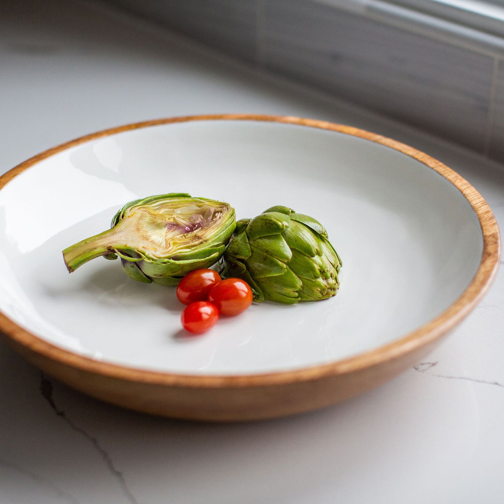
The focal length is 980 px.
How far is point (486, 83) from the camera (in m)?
0.793
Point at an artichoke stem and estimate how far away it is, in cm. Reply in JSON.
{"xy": [91, 248], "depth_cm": 59.3}
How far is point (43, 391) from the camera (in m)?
0.567
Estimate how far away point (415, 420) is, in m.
0.546
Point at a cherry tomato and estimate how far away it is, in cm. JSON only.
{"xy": [196, 286], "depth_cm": 57.7}
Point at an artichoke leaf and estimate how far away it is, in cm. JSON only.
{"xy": [268, 225], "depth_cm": 58.8}
